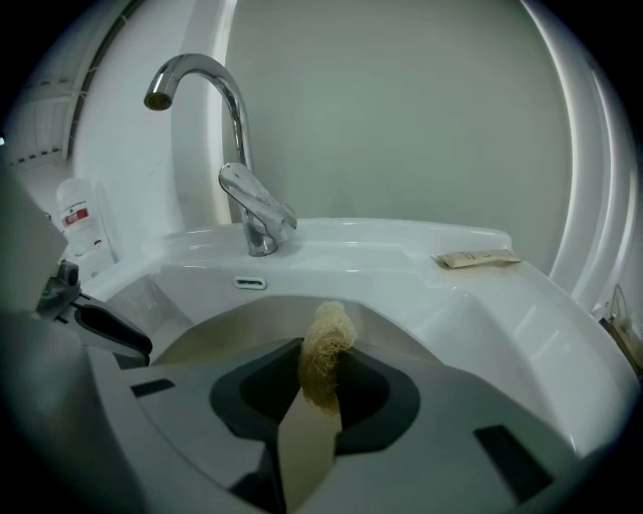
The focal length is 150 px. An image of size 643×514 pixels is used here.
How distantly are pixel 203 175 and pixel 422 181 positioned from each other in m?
0.595

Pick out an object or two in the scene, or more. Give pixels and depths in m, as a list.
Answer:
- scrubber (328, 351): 0.083 m

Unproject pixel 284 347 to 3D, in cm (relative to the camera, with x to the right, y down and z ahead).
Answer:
(-2.2, 5.5, 8.6)

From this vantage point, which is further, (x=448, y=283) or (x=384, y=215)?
(x=384, y=215)

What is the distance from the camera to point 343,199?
0.374 metres

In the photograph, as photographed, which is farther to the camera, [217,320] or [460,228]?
[460,228]

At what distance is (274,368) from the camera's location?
0.223 ft

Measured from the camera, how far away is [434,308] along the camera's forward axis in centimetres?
16.2

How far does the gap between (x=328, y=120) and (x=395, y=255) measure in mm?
359

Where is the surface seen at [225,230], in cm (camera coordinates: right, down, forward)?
(-19.7, -6.3, 28.5)

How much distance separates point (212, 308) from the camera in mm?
230

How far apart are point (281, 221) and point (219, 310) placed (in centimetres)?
19.3

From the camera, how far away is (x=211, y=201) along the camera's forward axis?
38.0 cm

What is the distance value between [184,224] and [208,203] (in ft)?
0.335

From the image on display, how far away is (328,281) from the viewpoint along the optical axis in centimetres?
18.7

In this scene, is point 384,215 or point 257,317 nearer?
point 257,317

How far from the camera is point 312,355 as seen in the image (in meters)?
0.085

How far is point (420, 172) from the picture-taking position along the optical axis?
0.312 m
